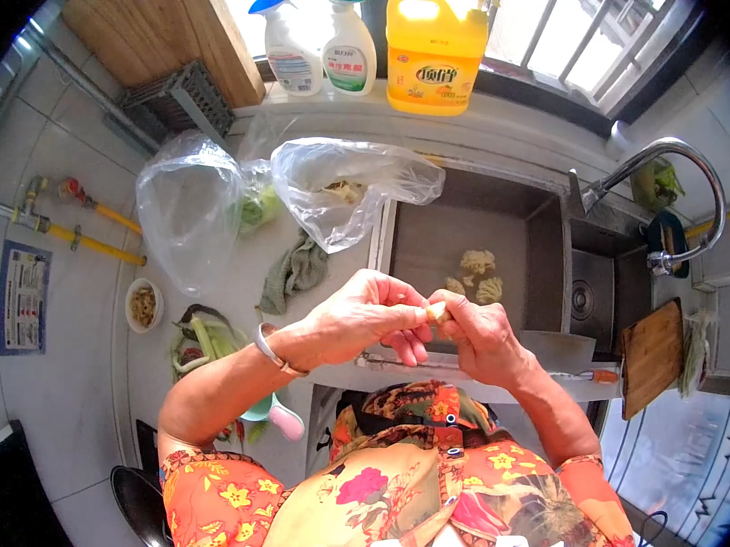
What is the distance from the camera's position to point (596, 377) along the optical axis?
0.41 metres

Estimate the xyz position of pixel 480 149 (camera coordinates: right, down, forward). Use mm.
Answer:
(243, -267, 524)

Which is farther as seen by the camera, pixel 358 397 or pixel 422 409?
pixel 358 397

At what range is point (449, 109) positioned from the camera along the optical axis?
422 millimetres

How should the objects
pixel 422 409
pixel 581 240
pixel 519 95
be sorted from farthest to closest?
pixel 581 240
pixel 519 95
pixel 422 409

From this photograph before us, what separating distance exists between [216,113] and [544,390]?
0.72 metres

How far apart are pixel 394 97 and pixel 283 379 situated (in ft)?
1.50

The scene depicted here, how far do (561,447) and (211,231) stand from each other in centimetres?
63.2

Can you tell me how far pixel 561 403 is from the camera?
9.25 inches

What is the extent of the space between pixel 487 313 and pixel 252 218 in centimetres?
41.3

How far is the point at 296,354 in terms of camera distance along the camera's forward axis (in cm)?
21.6

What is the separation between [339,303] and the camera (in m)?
0.22

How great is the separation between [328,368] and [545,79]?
0.82 metres

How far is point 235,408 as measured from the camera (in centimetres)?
21.9

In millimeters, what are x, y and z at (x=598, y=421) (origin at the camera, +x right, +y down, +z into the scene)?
(1344, 827, 1024)

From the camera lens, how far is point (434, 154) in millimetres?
539

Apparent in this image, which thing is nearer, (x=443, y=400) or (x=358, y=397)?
(x=443, y=400)

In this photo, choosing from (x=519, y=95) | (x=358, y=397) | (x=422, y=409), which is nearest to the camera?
(x=422, y=409)

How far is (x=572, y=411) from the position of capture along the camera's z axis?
0.23m

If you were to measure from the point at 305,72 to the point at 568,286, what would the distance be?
2.178 feet

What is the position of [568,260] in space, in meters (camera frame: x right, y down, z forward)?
(0.426, -0.034, 0.479)

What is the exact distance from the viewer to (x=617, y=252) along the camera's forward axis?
0.60 metres

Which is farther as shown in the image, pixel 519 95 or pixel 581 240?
pixel 581 240
